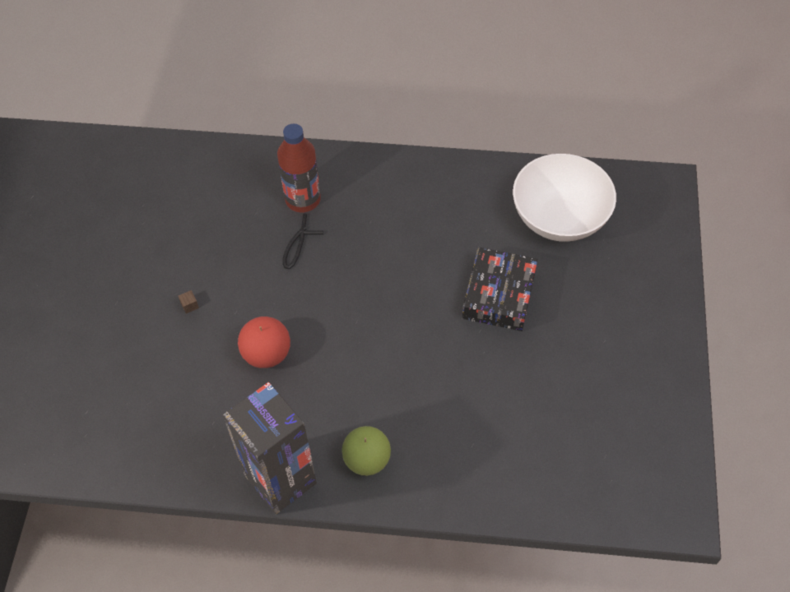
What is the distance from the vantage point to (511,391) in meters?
1.54

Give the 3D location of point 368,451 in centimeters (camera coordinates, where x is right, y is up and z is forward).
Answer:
(-3.6, -21.2, 143.0)

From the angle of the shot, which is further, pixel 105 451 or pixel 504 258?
pixel 504 258

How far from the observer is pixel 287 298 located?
1.63 m

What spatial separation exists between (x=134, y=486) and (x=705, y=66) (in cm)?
209.7

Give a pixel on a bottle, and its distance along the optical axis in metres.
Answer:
(299,170), 1.622 metres

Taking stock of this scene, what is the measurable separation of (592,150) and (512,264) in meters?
1.25

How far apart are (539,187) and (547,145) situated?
1.10 meters

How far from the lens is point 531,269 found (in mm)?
1607

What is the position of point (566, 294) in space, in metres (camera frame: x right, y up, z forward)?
(0.265, 0.002, 1.626)

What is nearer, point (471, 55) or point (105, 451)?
point (105, 451)

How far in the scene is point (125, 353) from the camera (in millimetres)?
1583

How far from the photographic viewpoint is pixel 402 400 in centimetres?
153.7

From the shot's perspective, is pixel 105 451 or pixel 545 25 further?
pixel 545 25

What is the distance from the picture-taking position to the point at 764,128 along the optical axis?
9.180 ft

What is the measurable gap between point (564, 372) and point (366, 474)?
1.103ft

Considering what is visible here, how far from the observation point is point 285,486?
1.40 metres

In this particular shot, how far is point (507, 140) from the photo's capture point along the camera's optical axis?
9.152 ft
